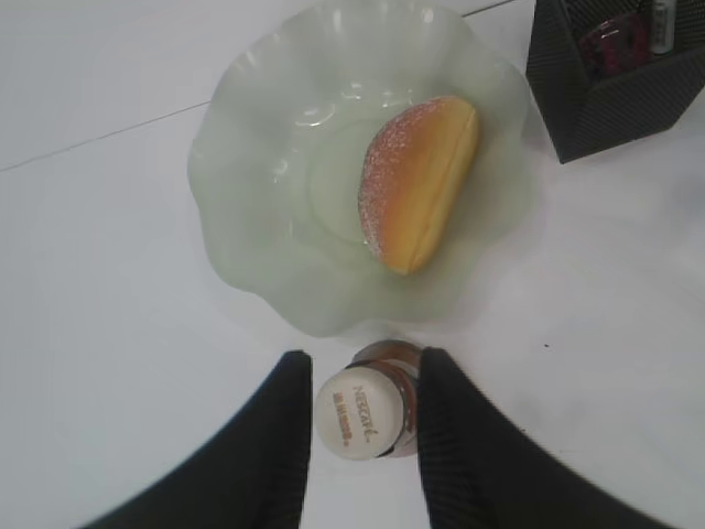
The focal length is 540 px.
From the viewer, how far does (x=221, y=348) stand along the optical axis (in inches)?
15.25

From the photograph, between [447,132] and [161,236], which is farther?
[161,236]

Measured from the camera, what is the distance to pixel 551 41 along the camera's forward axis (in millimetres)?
294

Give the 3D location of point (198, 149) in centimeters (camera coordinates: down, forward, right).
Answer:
(-6.4, 35.8, -10.2)

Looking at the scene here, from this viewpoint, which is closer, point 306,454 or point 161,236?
point 306,454

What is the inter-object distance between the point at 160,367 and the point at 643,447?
1.045 feet

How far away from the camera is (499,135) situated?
32.7 cm

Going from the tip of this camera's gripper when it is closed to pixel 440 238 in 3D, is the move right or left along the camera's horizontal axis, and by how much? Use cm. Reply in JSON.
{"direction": "right", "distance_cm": 5.0}

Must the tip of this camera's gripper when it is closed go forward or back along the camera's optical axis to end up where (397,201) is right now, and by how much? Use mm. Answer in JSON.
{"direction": "forward", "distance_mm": 192}

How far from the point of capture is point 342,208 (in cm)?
38.1

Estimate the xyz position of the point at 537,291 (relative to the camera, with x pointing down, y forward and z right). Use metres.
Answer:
(0.028, 0.345, 0.116)

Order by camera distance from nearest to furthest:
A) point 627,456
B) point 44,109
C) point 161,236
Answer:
point 627,456 → point 161,236 → point 44,109

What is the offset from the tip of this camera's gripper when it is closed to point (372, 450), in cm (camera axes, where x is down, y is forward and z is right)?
(4.0, 7.1, 0.5)

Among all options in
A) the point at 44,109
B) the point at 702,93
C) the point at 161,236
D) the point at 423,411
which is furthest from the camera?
the point at 44,109

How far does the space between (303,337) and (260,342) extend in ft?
0.10

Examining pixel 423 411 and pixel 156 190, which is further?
pixel 156 190

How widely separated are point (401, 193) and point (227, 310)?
162mm

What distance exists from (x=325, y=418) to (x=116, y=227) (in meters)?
0.30

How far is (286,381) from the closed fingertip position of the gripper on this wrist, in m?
0.03

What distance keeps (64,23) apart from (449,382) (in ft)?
1.69

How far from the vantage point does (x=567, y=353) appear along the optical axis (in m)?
0.33

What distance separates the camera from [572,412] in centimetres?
32.7

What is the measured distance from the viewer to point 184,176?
42.2 cm

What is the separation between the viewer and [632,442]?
0.32 metres

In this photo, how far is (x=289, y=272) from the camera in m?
0.35

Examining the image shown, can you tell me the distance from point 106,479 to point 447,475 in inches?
14.84

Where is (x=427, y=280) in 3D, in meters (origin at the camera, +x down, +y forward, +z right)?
(0.020, 0.330, 0.046)
